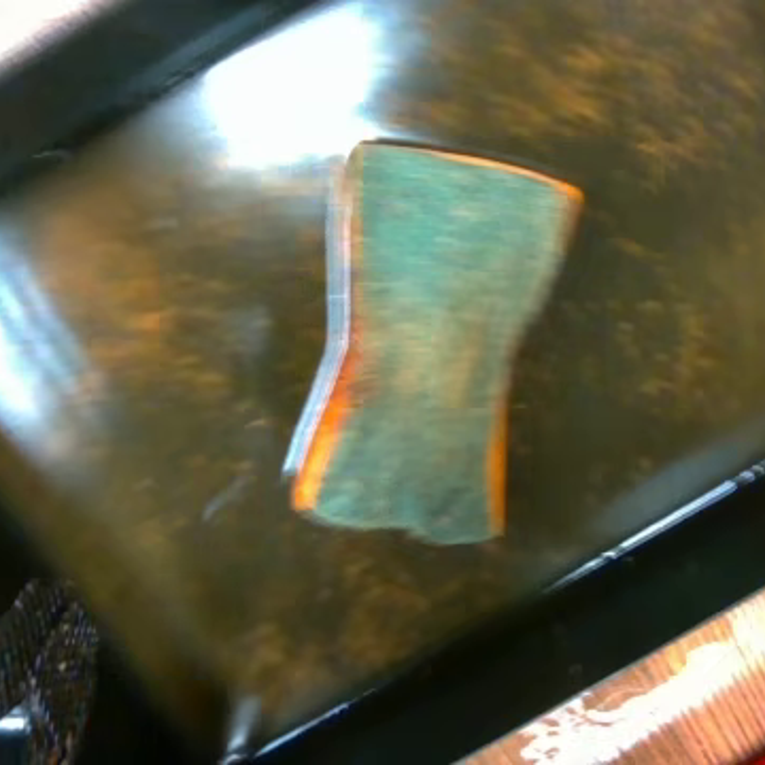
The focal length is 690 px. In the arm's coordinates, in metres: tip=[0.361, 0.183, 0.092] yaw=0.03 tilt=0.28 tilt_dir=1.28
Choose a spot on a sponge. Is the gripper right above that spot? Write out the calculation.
Sponge: at (447, 222)
Spot straight below the gripper: (397, 434)
Offset right in the picture ≈ 0.014 m
Offset up in the picture ≈ 0.059 m
Picture right, in the arm's axes = (cos(yaw), sin(yaw)) = (cos(0.03), sin(0.03)) = (1.000, 0.030)
Picture up, in the arm's axes = (-sin(yaw), cos(yaw)) = (-0.030, 1.000)
Move = offset right × picture right + offset up × picture up = 0.014 × (1.000, 0.030) + 0.059 × (-0.030, 1.000) = (0.012, 0.059) m
New position = tip + move = (0.361, 0.183) + (0.012, 0.059) = (0.373, 0.242) m
Distance to move = √(0.012² + 0.059²) = 0.060 m
Lined up (within 0.02 m)? 0.060 ≥ 0.02, so no
